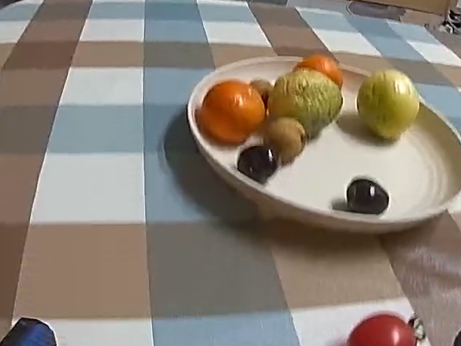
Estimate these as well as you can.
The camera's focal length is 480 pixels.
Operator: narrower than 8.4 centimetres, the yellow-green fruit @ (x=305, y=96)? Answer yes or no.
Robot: yes
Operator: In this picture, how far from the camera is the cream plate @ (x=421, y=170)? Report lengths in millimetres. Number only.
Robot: 330
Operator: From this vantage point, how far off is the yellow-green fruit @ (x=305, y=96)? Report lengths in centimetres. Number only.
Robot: 31.1
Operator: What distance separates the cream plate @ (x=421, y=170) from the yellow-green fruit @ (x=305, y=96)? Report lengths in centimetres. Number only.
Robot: 10.1
